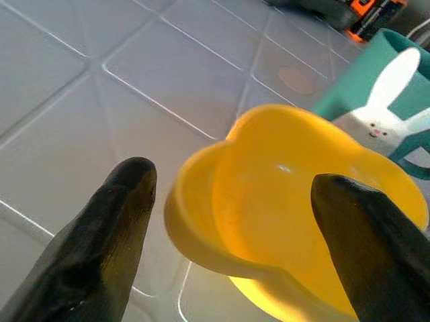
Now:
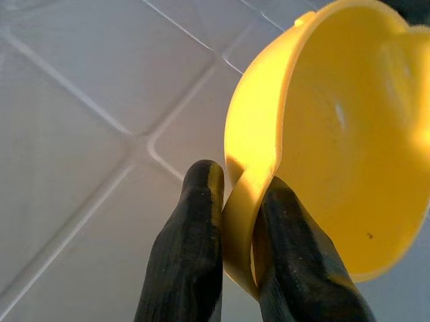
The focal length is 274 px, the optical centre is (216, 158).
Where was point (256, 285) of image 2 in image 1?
on the gripper
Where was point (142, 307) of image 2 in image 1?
on the gripper
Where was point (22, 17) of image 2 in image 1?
out of view
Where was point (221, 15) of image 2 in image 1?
[100, 24]
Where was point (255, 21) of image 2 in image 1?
[144, 29]
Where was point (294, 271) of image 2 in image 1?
on the gripper
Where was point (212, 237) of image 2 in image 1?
on the gripper
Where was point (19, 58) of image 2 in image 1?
out of view
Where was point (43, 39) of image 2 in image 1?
out of view
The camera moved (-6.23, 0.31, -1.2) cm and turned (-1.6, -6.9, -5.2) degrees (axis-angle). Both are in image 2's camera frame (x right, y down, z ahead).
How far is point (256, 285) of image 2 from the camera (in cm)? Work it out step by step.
In image 1: it moves with the camera, so can't triangulate
Estimated depth ≈ 7.3 cm
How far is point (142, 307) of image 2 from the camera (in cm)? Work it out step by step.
In image 1: it moves with the camera, so can't triangulate
Estimated depth ≈ 5.5 cm
